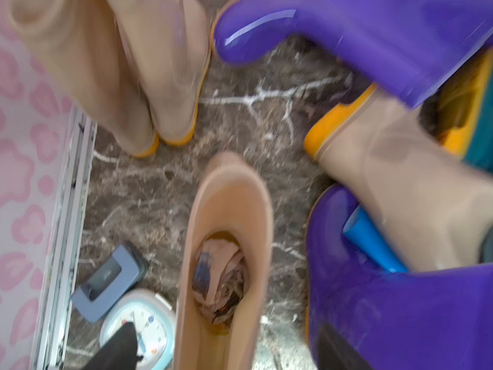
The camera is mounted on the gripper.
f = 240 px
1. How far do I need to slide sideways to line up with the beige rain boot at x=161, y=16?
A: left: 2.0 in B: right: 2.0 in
A
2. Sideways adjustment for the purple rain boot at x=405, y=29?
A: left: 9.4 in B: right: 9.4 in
B
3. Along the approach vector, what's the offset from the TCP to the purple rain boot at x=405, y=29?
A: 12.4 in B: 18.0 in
A
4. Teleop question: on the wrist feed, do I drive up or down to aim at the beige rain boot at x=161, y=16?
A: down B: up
B
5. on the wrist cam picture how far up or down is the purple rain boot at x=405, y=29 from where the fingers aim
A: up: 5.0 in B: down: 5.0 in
A
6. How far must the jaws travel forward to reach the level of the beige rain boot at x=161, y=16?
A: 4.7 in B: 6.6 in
B
